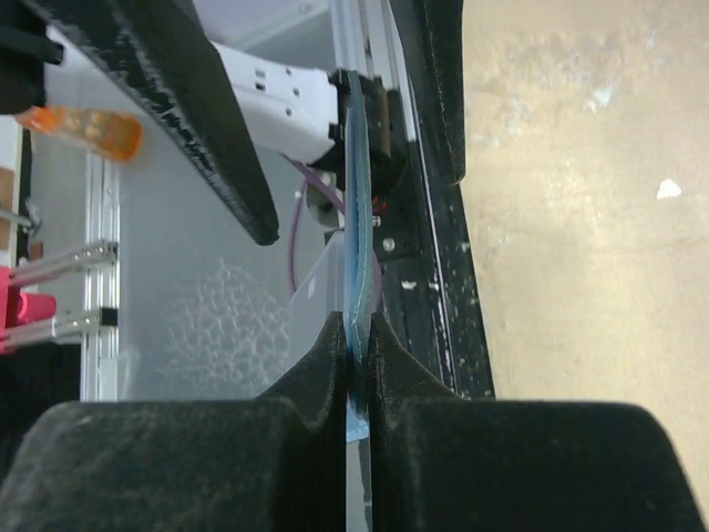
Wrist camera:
lens-to-spot at pixel (443, 133) distance: 105 mm
camera depth of the spot at pixel (378, 51): 533 mm
the spot at pixel (480, 153) depth value: 461 mm
camera range gap the spot at pixel (208, 314) over the spot at pixel (620, 48): 171 mm
